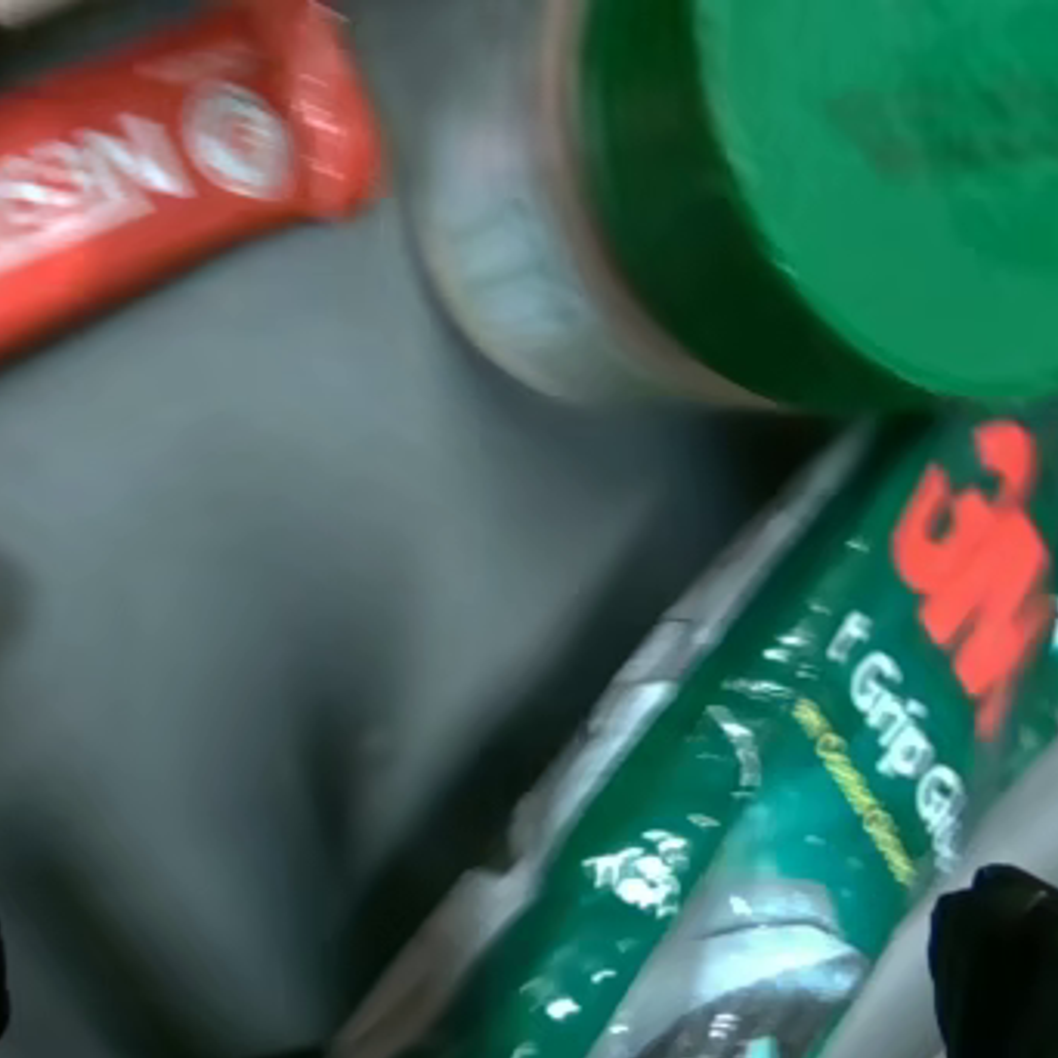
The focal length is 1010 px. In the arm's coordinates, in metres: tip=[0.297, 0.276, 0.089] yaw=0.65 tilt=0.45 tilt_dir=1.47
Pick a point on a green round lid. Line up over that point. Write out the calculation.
Green round lid: pixel (923, 187)
Spot straight below the gripper: (333, 705)
Gap right in the picture: about 0.039 m
Gap up in the picture: about 0.068 m
Picture right, in the arm's axes = (cos(yaw), sin(yaw)) = (cos(0.65), sin(0.65)) = (0.796, 0.605)
Picture up, in the arm's axes = (-sin(yaw), cos(yaw)) = (-0.605, 0.796)
Move = gap right * picture right + gap up * picture up = 0.039 * (0.796, 0.605) + 0.068 * (-0.605, 0.796) = (-0.010, 0.078) m
Target = tip + move = (0.297, 0.276) + (-0.010, 0.078) = (0.287, 0.354) m
Length of the move = sqrt((-0.010)^2 + 0.078^2) = 0.079 m
Already lined up (within 0.02 m)? 0.079 >= 0.02, so no
